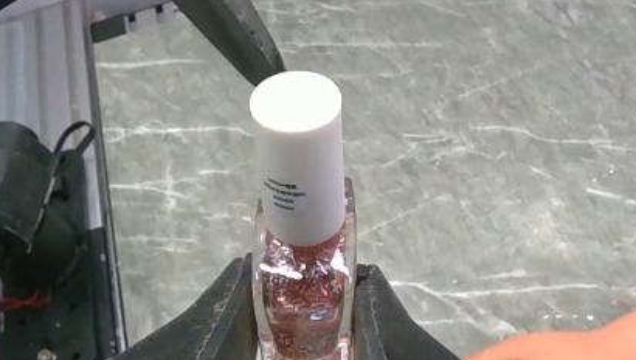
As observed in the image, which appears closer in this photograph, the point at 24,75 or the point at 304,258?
the point at 304,258

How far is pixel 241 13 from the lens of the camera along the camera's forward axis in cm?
13.3

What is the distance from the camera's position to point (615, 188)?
505 millimetres

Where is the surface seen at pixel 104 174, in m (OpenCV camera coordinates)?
(-0.184, -0.004, 0.584)

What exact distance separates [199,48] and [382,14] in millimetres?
176

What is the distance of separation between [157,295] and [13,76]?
295mm

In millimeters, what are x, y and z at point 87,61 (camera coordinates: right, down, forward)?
(-223, -115, 657)

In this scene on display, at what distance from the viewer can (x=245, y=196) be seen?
0.552m

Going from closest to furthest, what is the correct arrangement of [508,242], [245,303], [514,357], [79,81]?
[245,303] < [514,357] < [508,242] < [79,81]

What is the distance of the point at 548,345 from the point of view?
1.389 ft

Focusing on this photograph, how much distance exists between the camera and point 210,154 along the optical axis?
580mm

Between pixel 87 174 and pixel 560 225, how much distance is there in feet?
1.277

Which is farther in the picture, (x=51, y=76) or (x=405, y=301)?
(x=51, y=76)

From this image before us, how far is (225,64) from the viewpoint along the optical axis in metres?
0.630

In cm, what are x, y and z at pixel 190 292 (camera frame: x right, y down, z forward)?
(-9.8, 8.6, 51.5)

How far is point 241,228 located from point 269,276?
411mm

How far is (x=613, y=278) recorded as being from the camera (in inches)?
18.47

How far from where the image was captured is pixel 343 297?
0.130m

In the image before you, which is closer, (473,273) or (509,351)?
(509,351)

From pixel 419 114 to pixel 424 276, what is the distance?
148 millimetres

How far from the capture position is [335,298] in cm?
13.0

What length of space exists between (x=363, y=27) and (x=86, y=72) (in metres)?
0.268

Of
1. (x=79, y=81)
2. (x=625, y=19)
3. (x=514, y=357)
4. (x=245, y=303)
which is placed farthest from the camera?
(x=79, y=81)
